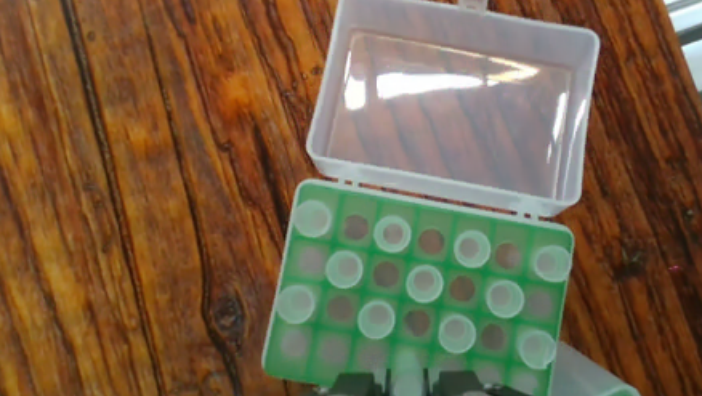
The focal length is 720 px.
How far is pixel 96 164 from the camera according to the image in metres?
0.462

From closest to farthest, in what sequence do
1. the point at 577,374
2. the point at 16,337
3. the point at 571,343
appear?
the point at 577,374, the point at 571,343, the point at 16,337

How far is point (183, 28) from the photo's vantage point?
0.461 metres

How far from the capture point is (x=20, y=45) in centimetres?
47.0

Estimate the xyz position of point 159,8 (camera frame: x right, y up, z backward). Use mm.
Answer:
(-118, 118, -463)

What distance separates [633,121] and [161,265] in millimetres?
305

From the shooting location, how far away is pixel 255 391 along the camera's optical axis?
1.471 ft

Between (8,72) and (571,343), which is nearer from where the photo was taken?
(571,343)

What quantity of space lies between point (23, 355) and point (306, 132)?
0.714 ft

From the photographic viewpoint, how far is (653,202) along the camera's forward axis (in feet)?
1.425

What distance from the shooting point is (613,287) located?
435mm

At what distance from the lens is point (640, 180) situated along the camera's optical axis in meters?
0.435

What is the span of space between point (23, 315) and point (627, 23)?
0.413m

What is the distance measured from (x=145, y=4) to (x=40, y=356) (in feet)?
0.737

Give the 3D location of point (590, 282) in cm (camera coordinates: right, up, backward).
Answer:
(14.7, -5.2, -43.6)

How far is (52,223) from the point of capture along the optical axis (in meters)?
0.464

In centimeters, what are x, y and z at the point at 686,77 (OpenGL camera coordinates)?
(20.9, 7.5, -43.5)

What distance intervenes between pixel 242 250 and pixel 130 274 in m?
0.069

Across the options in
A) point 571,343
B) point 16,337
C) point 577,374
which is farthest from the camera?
point 16,337

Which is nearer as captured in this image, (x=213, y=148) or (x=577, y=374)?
(x=577, y=374)

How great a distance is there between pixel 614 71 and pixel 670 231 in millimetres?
105

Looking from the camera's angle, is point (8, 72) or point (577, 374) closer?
point (577, 374)

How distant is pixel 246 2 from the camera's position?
0.459m
